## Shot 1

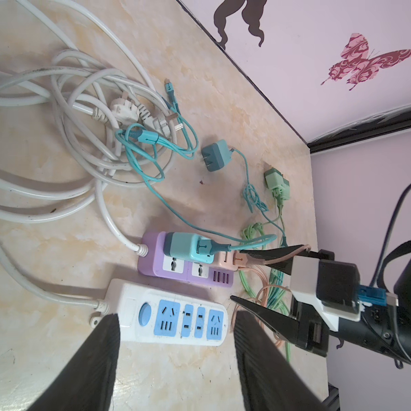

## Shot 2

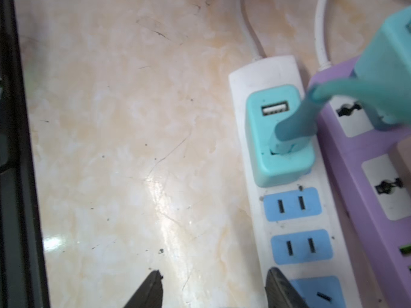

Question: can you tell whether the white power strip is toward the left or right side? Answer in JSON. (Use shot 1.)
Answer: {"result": "left"}

